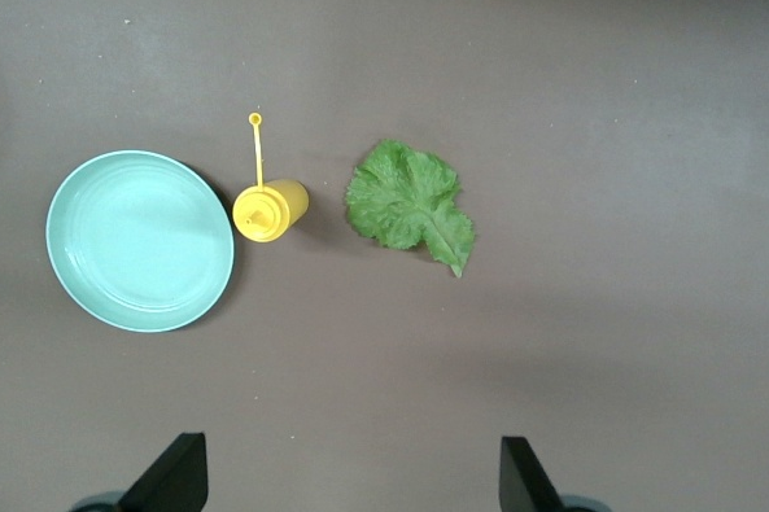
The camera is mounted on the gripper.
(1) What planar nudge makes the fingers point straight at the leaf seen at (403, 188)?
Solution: right: 1.1 inches / up: 3.8 inches
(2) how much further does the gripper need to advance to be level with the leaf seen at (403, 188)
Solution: roughly 14.9 inches
